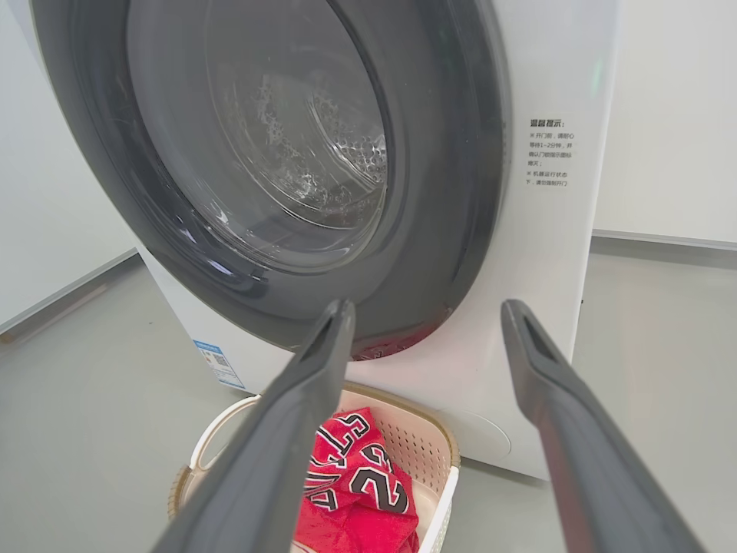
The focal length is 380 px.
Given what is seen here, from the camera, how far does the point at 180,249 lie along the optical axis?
0.48 metres

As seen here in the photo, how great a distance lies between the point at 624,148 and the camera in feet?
2.39

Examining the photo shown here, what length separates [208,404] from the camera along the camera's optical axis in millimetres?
705

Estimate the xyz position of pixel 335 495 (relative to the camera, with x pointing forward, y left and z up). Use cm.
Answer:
(39.3, 3.7, -23.8)

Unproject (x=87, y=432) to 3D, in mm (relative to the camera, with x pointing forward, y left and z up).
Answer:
(701, 511, -283)

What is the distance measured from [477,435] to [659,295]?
0.60 meters

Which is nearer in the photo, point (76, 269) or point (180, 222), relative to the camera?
point (180, 222)

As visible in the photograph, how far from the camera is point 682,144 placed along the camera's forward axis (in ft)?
2.20

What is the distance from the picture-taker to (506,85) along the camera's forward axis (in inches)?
9.15

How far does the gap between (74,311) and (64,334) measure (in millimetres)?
130

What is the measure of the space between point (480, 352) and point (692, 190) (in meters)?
0.69

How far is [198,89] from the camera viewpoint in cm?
41.5

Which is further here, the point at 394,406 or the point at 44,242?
the point at 44,242

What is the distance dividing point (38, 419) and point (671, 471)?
1.09 meters

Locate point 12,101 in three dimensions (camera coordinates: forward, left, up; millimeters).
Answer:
(975, 850, 417)

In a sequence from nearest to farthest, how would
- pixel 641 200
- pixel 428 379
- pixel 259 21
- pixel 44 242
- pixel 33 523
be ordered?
1. pixel 259 21
2. pixel 428 379
3. pixel 33 523
4. pixel 641 200
5. pixel 44 242

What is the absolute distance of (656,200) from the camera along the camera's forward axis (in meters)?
0.74

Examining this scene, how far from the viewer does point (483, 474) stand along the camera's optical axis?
0.49m

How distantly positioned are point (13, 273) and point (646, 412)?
141.6 cm

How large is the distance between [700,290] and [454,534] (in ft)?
2.42

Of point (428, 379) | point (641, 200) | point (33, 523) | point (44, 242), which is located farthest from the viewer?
point (44, 242)

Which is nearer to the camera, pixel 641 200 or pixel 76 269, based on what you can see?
pixel 641 200

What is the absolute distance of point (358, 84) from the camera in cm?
31.9
